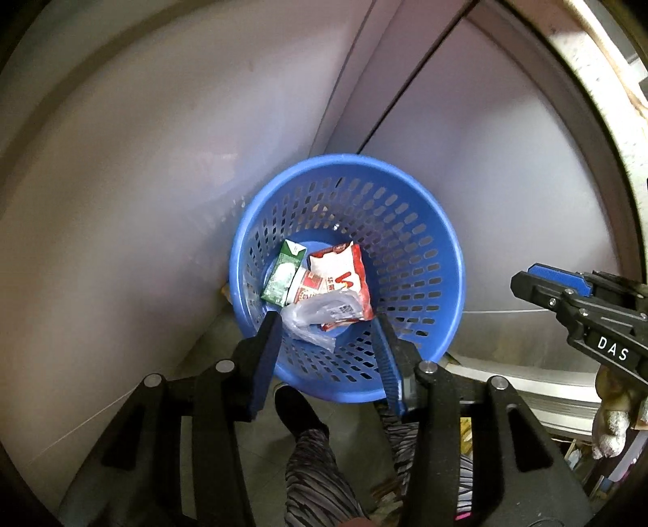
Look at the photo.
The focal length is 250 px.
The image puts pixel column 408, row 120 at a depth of 229 mm.
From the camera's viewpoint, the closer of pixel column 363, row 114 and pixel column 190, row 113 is pixel column 190, row 113.
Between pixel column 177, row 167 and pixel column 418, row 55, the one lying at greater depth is pixel column 418, row 55.
